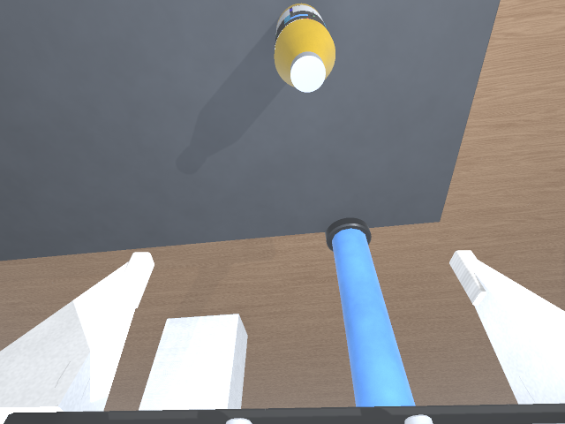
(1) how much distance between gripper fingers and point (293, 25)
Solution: Distance from the fingertips to point (293, 25): 259 mm.
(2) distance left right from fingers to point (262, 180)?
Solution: Measured left/right from the fingertips, point (262, 180) sits 36 mm to the left.
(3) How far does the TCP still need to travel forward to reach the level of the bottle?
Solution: The bottle lies ahead of the gripper tips, along the gripper axis, by 232 mm.
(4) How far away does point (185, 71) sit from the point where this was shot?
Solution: The estimated depth of point (185, 71) from the camera is 432 mm.
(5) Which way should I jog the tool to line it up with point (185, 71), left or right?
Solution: Compared with the jaws, point (185, 71) is off to the left.
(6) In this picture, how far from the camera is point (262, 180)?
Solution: In camera coordinates, point (262, 180) has a depth of 551 mm.
